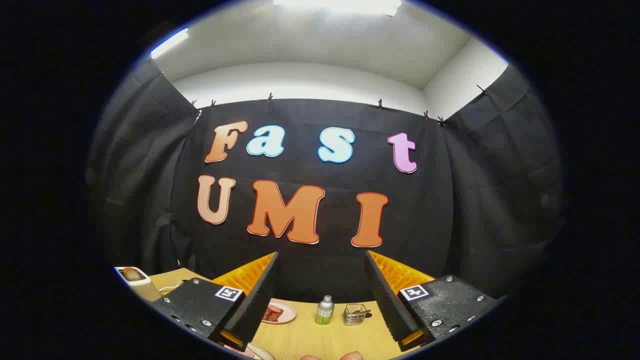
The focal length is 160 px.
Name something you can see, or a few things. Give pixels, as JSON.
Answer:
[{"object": "pink plate", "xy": [289, 315]}, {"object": "bread slice", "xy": [132, 274]}, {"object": "wire basket", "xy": [354, 314]}, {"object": "desk", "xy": [320, 340]}]

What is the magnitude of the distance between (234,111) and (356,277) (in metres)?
1.47

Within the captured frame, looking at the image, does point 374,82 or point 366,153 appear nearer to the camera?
point 366,153

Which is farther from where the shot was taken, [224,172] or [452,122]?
[452,122]

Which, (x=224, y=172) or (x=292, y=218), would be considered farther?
(x=224, y=172)

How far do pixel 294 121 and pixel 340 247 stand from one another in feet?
2.78

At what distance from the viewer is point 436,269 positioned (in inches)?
25.05

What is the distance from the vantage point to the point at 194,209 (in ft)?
2.56

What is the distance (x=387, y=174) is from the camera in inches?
31.78

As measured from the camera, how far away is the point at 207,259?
2.315 feet

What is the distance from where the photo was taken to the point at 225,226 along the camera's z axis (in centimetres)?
73.0

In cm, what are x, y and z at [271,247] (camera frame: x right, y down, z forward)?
(-24.3, 32.6, 68.5)

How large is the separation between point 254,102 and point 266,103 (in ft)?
0.38

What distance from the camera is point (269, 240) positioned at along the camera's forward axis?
0.70 m

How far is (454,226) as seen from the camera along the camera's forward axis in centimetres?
72.8

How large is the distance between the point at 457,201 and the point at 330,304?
0.93 m

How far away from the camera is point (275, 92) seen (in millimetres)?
1332

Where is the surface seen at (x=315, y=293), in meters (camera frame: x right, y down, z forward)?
(-0.040, 0.571, 0.610)
